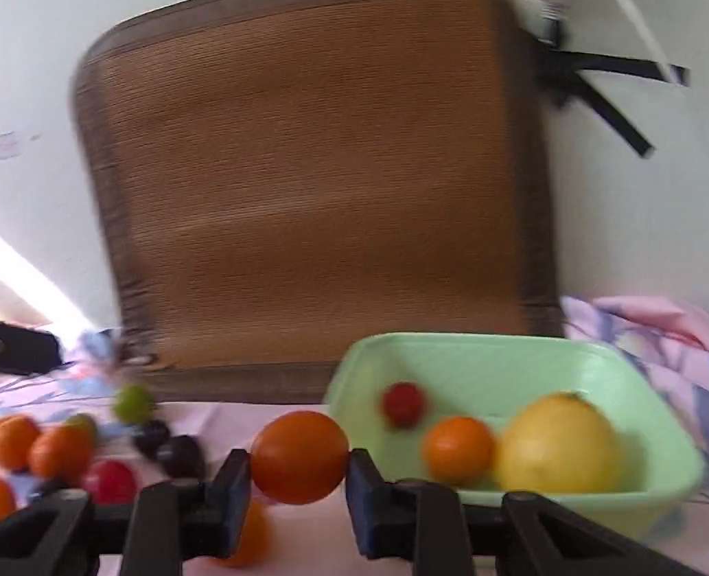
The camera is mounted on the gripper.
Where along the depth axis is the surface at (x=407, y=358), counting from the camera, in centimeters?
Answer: 32.5
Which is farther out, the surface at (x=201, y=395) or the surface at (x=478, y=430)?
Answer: surface at (x=201, y=395)
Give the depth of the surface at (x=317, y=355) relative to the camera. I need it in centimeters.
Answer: 40.9
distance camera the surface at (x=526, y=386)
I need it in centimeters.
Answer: 31.5
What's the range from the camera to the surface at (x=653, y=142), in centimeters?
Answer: 40.4
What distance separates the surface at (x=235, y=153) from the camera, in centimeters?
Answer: 39.9
